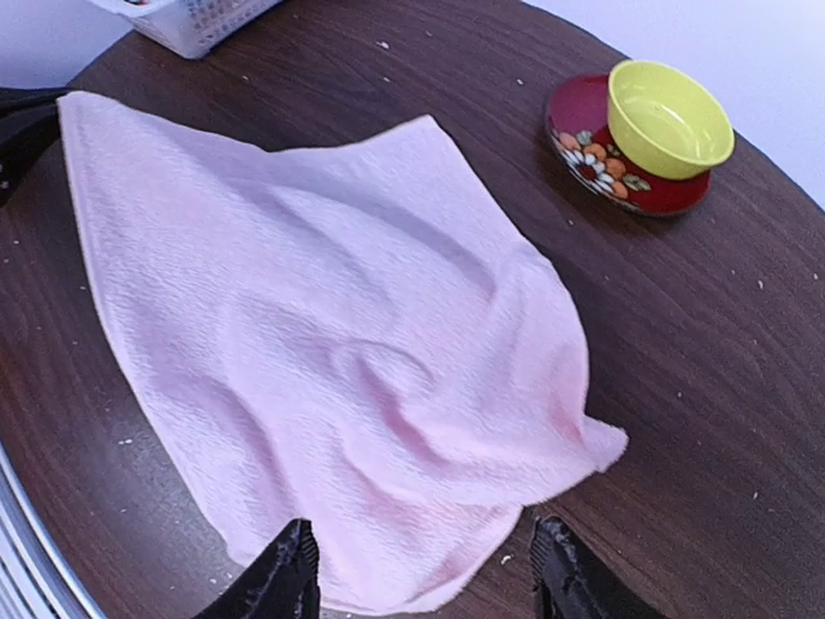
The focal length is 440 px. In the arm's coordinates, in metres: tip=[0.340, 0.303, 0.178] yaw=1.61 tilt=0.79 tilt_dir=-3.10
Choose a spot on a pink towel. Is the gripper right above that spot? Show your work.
Pink towel: pixel (351, 353)
Spot straight below the gripper: (425, 503)
Error right in the picture ≈ -0.040 m
Error up in the picture ≈ 0.082 m
Picture right, in the arm's axes = (cos(yaw), sin(yaw)) = (cos(1.61), sin(1.61)) = (-0.039, 0.999)
Picture up, in the arm's axes = (-sin(yaw), cos(yaw)) = (-0.999, -0.039)
Move = error right · picture right + error up · picture up = -0.040 · (-0.039, 0.999) + 0.082 · (-0.999, -0.039) = (-0.080, -0.043) m
Goal = tip + move = (0.340, 0.303) + (-0.080, -0.043) = (0.260, 0.260) m
Length of the move = √((-0.080)² + (-0.043)²) = 0.091 m
Lined up (within 0.02 m)? 0.091 ≥ 0.02, so no
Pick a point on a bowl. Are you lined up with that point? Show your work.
Bowl: pixel (668, 123)
Spot straight below the gripper: (425, 503)
Error right in the picture ≈ 0.218 m
Error up in the picture ≈ 0.281 m
Picture right, in the arm's axes = (cos(yaw), sin(yaw)) = (cos(1.61), sin(1.61)) = (-0.039, 0.999)
Picture up, in the arm's axes = (-sin(yaw), cos(yaw)) = (-0.999, -0.039)
Move = error right · picture right + error up · picture up = 0.218 · (-0.039, 0.999) + 0.281 · (-0.999, -0.039) = (-0.289, 0.207) m
Goal = tip + move = (0.340, 0.303) + (-0.289, 0.207) = (0.051, 0.510) m
Length of the move = √((-0.289)² + 0.207²) = 0.355 m
Lined up (within 0.02 m)? 0.355 ≥ 0.02, so no
